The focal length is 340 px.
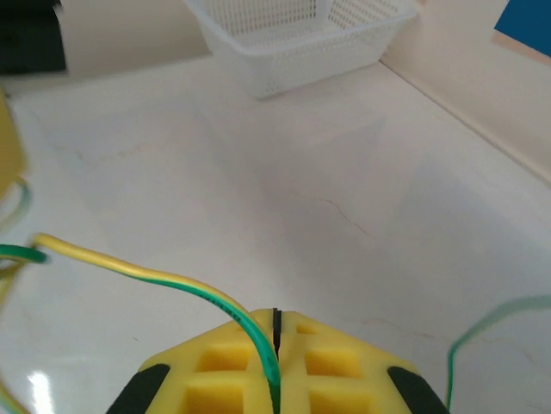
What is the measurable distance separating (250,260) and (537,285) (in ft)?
1.06

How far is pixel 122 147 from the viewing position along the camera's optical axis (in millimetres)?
479

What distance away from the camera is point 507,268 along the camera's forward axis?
38.7 centimetres

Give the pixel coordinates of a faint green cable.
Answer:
(487, 322)

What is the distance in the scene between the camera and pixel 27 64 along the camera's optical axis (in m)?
0.12

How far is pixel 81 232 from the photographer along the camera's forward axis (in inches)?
15.38

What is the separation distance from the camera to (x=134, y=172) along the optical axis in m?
0.45

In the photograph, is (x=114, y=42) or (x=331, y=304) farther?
(x=114, y=42)

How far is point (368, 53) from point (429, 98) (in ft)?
0.43

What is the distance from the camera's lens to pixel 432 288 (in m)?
0.37

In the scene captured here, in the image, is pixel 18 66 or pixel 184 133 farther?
pixel 184 133

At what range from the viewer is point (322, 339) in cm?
7.4

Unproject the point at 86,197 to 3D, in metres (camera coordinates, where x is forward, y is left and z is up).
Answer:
(0.422, 0.235, 0.011)

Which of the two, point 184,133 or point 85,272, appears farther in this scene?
point 184,133

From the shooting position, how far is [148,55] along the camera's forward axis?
0.66 metres

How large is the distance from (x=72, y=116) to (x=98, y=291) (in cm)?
31.0

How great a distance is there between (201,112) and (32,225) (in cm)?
27.9

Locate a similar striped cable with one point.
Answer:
(138, 271)

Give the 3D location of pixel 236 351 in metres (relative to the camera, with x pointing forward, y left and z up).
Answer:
(0.072, 0.008, -0.031)
